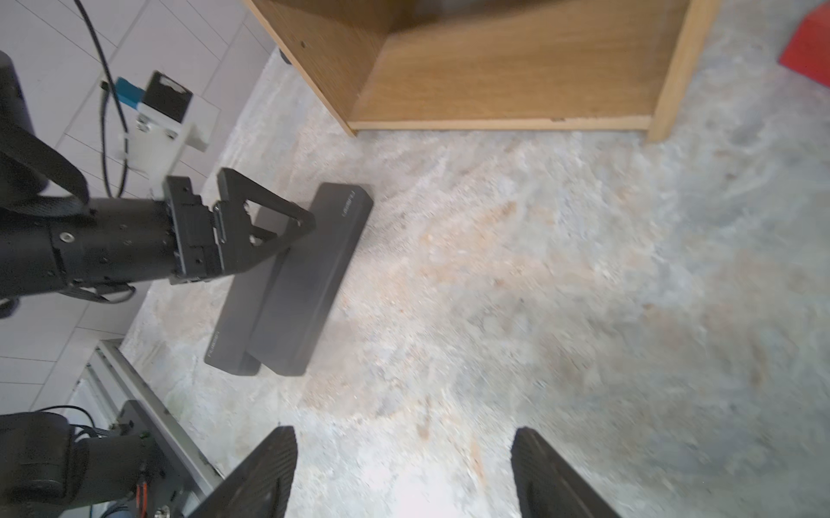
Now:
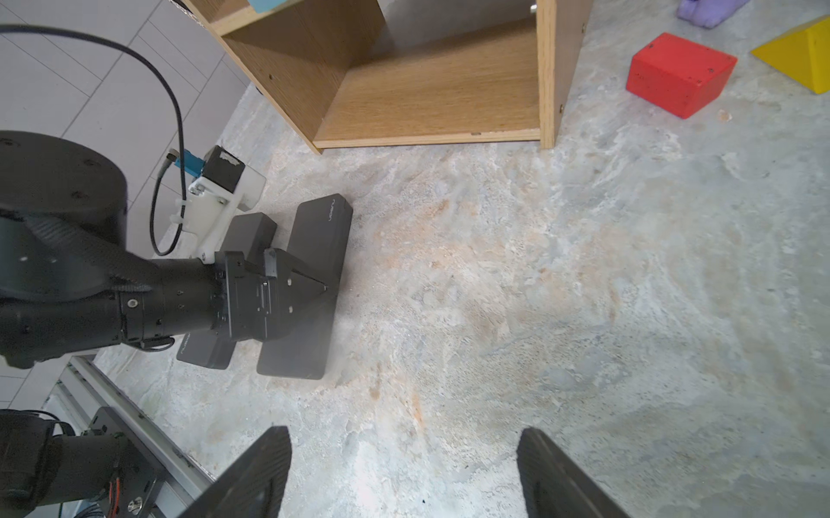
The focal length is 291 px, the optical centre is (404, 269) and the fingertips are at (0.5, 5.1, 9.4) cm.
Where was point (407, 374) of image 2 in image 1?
[464, 415]
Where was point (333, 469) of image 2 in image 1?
[375, 515]
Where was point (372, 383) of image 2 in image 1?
[420, 420]
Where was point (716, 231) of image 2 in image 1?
out of view
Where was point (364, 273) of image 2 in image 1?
[408, 283]
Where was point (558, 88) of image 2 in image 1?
[693, 62]
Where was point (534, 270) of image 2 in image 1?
[636, 303]
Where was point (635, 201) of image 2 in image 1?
[792, 223]
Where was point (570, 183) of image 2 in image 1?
[689, 190]
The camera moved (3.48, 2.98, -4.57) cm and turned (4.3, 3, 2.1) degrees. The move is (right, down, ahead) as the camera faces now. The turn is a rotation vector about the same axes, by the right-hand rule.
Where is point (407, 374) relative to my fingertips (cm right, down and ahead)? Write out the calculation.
Match in image 1: (464, 415)
Lens distortion: small
Corrected for the turn = (464, 415) rotated by (-4.3, -3, -2.1) degrees = (456, 440)
Disparity in y = 440 - 374 = 66 px
Pixels from centre = 440 - 269 = 171 px
Depth = (focal length * move down - pixels from centre * move ahead) / disparity = (291 * 2.98 - 171 * (-4.57)) / 66 = (867.18 - (-781.47)) / 66 = 1648.65 / 66 = 25.0 cm
Right of the camera: about 0.3 cm
Down from the camera: about 8.4 cm
Offset = (right, down, depth) - fingertips = (0.3, 8.4, 25.0) - (0.5, 5.1, 9.4) = (-0.2, 3.3, 15.6) cm
Between the fingers? no
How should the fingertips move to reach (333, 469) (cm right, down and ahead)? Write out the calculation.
Match in image 1: (375, 515)
Lens distortion: small
Corrected for the turn = (375, 515) rotated by (-4.3, -3, -2.1) degrees = (367, 558)
Disparity in y = 558 - 469 = 89 px
Pixels from centre = 558 - 269 = 289 px
Depth = (focal length * move down - pixels from centre * move ahead) / disparity = (291 * 2.98 - 289 * (-4.57)) / 89 = (867.18 - (-1320.73)) / 89 = 2187.91 / 89 = 24.6 cm
Right of the camera: about -6.0 cm
Down from the camera: about 15.8 cm
Offset = (right, down, depth) - fingertips = (-6.0, 15.8, 24.6) - (0.5, 5.1, 9.4) = (-6.5, 10.7, 15.2) cm
Between the fingers? no
